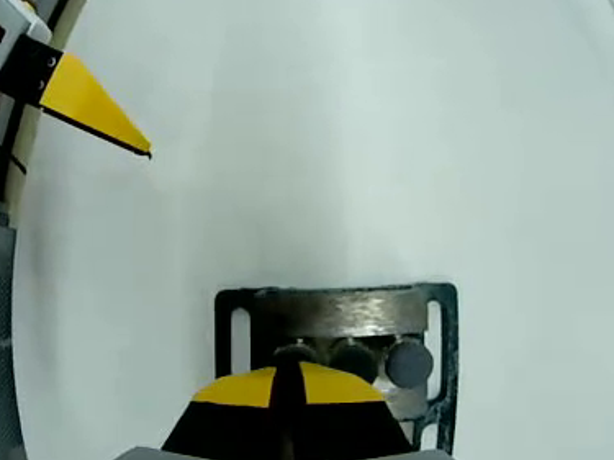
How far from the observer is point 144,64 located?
23.0 centimetres

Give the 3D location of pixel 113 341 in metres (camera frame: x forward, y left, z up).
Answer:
(0.190, 0.122, -0.074)

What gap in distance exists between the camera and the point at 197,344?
189mm

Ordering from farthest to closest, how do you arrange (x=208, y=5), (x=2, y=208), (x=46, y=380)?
(x=2, y=208), (x=208, y=5), (x=46, y=380)

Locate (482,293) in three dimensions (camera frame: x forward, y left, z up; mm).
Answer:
(189, -106, -40)

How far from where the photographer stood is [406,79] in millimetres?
217

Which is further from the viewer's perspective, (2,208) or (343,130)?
(2,208)

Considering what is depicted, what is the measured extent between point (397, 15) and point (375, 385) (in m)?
0.254

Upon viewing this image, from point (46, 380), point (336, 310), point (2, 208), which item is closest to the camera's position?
point (336, 310)

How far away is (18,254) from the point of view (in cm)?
20.5

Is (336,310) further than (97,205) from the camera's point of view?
No

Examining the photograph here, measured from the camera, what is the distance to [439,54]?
0.220 metres

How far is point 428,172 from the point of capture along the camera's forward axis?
204 millimetres

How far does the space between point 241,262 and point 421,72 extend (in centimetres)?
17.6

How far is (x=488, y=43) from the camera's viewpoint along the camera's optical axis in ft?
0.728

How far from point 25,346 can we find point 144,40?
26.9cm

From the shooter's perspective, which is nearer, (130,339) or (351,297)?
(351,297)

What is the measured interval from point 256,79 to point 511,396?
272 mm

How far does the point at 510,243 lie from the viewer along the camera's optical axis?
193 millimetres

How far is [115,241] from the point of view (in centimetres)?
20.3

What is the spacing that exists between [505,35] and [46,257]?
0.405m

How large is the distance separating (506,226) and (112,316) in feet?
0.844

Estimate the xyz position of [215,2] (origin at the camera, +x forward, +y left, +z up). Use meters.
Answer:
(0.239, 0.075, 0.191)
